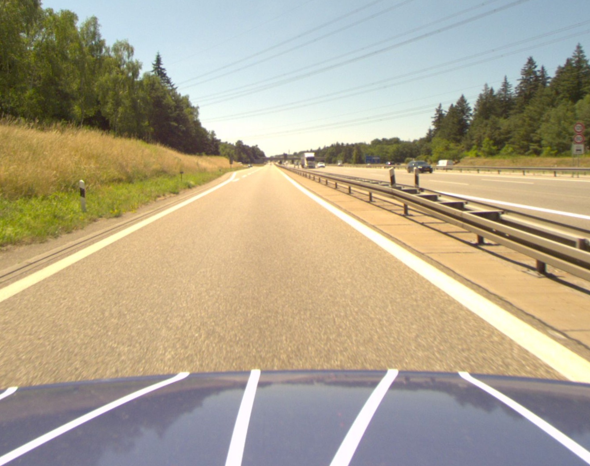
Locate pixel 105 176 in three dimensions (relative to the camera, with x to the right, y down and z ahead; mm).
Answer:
(-7920, -2280, 15884)

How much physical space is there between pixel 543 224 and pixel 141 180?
17397 millimetres

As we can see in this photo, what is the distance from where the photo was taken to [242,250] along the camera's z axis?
25.7 feet

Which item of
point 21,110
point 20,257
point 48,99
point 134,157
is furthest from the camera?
point 21,110

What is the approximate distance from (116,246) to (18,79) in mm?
27533

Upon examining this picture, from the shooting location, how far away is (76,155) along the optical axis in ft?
52.9

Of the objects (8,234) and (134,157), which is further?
(134,157)

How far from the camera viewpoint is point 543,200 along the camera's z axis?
635 inches

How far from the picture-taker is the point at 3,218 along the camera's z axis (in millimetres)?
8361

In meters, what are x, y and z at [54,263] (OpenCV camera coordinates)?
(-4.25, 0.54, 6.89)

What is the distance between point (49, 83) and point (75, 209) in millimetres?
27970

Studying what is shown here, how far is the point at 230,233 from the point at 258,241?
1.25 metres

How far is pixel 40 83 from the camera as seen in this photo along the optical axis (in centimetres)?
3166

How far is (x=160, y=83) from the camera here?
65.6m

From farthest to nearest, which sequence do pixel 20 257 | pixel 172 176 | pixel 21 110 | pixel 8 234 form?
pixel 21 110 > pixel 172 176 > pixel 8 234 > pixel 20 257

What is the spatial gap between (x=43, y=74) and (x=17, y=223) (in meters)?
32.0

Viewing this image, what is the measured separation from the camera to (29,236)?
8.18 meters

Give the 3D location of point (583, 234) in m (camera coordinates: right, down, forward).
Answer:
(5.97, -0.05, 9.28)

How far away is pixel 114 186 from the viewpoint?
1629cm

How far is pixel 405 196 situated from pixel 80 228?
28.0 feet

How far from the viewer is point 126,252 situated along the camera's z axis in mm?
7737

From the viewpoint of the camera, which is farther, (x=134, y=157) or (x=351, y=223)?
(x=134, y=157)

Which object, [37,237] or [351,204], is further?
[351,204]
